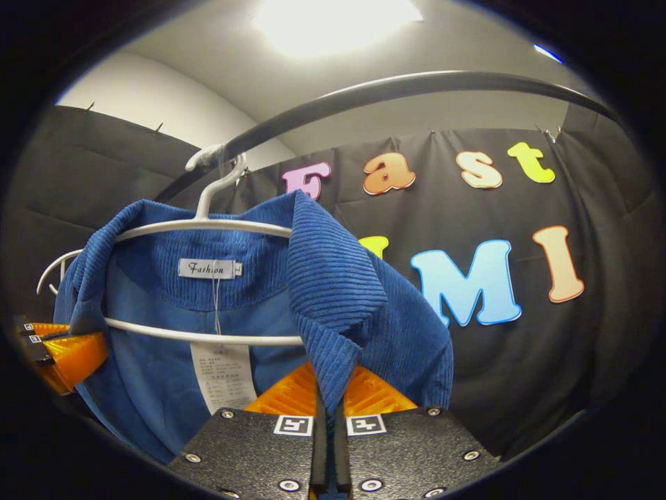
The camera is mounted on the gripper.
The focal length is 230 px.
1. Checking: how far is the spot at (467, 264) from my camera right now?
approximately 636 mm
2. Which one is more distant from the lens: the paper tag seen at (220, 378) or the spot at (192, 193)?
the spot at (192, 193)
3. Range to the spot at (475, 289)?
approximately 598 mm
